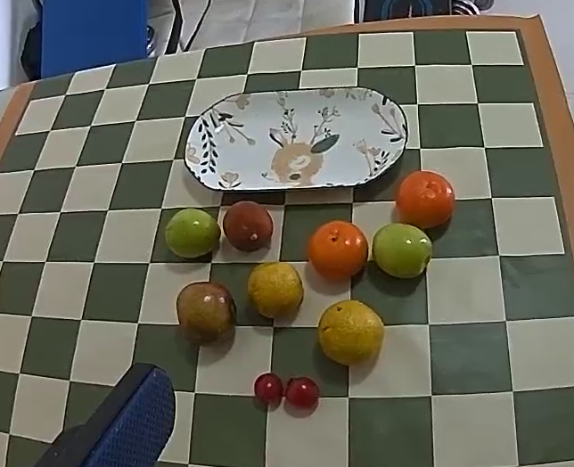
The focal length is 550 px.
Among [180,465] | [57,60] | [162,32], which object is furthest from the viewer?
[162,32]

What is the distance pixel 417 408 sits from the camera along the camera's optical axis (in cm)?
49.8

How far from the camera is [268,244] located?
2.051 ft

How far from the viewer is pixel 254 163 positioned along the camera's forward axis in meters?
0.681

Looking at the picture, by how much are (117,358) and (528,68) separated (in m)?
0.653

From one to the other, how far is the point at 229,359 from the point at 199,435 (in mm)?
87

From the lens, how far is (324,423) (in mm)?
510

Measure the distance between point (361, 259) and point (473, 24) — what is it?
17.44 inches

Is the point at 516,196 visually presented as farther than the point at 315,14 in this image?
No

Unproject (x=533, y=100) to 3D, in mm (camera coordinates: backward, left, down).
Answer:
(-659, -322, -178)

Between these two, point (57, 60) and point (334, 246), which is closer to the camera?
point (334, 246)

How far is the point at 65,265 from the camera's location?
2.198 feet

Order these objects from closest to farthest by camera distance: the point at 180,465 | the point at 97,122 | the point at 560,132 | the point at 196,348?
the point at 180,465, the point at 196,348, the point at 560,132, the point at 97,122

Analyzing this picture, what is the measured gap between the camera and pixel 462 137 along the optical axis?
64.9 cm

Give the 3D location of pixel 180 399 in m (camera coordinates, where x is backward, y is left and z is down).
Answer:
(-0.552, 0.116, 0.172)

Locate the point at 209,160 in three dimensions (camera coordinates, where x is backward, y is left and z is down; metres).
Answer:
(-0.691, 0.099, -0.091)

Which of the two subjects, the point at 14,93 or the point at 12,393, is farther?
the point at 14,93

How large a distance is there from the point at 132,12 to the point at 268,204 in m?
0.848

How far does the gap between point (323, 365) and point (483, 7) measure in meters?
1.666

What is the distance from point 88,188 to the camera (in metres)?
0.728

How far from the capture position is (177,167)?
0.712 m

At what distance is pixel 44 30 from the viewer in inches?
49.66

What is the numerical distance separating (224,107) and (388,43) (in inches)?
10.19
